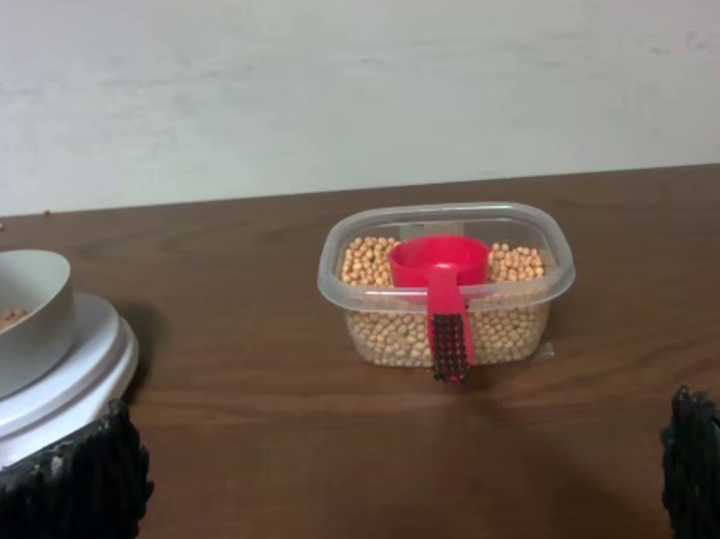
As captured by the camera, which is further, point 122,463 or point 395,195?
point 395,195

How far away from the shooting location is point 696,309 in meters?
0.37

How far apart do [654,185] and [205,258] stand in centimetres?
47.3

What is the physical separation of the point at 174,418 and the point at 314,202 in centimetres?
31.9

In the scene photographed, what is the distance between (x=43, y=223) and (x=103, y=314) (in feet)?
1.12

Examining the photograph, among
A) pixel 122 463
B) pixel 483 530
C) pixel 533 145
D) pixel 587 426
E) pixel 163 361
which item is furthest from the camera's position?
pixel 533 145

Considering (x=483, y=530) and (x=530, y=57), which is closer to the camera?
(x=483, y=530)

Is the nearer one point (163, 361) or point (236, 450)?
point (236, 450)

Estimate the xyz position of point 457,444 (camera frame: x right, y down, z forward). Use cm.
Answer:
(5.5, 9.8, 29.3)

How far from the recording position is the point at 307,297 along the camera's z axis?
17.24 inches

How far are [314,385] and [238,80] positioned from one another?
14.08 inches

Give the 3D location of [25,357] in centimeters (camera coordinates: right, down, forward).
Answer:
(-18.7, 5.0, 30.6)

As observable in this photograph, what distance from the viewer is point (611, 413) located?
0.973ft

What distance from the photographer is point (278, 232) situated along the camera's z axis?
544 millimetres

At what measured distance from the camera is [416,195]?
58.6 cm

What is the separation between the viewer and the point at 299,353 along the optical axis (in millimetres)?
380

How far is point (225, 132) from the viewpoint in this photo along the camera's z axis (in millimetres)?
587

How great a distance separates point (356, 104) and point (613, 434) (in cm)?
41.6

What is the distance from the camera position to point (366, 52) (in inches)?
21.21

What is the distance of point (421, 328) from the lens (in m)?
0.32

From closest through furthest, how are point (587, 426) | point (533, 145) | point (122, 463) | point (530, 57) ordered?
1. point (122, 463)
2. point (587, 426)
3. point (530, 57)
4. point (533, 145)

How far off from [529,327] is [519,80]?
332 mm

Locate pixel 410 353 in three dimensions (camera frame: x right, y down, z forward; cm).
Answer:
(3.3, 5.3, 33.5)
